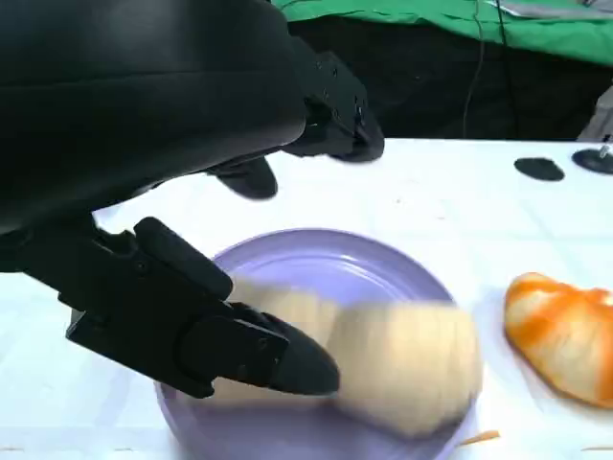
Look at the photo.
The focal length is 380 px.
Question: Tell me how far into the scene the towel located at x=407, y=362 sits, measured from the camera.
Options: 32.1 centimetres | 18.8 centimetres | 54.8 centimetres
Answer: 18.8 centimetres

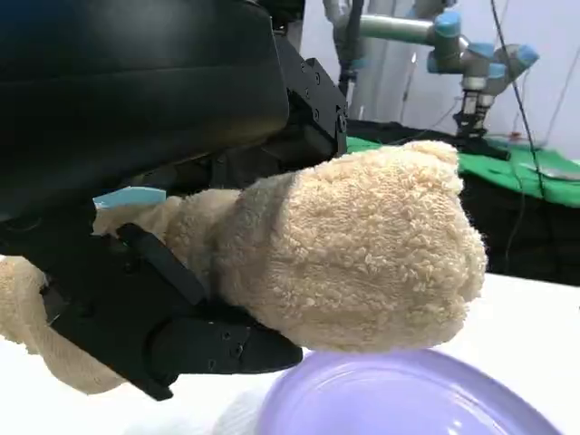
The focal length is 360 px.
Question: Tell me how far into the scene the spot at x=528, y=74 sits, measured from the camera.
Options: 43.6 centimetres | 332.4 centimetres | 85.8 centimetres | 168.9 centimetres
Answer: 168.9 centimetres

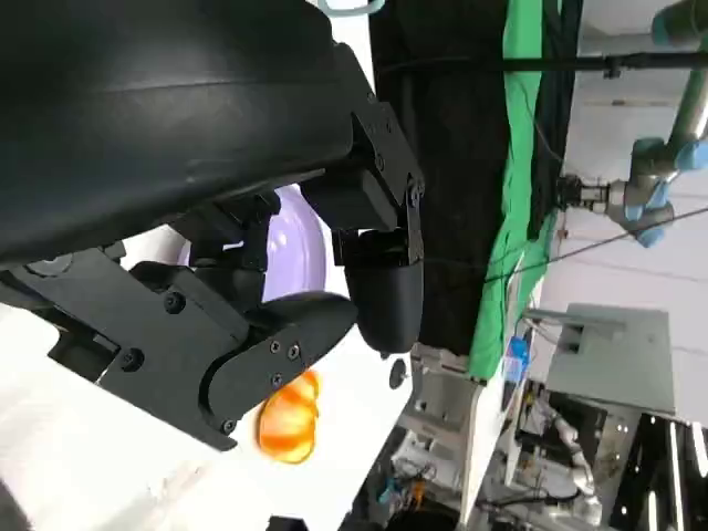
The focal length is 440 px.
Question: Tell me how far into the scene the spot at x=315, y=279 sits, measured from the camera.
Options: 72.8 centimetres | 32.1 centimetres | 21.3 centimetres | 48.3 centimetres
Answer: 48.3 centimetres

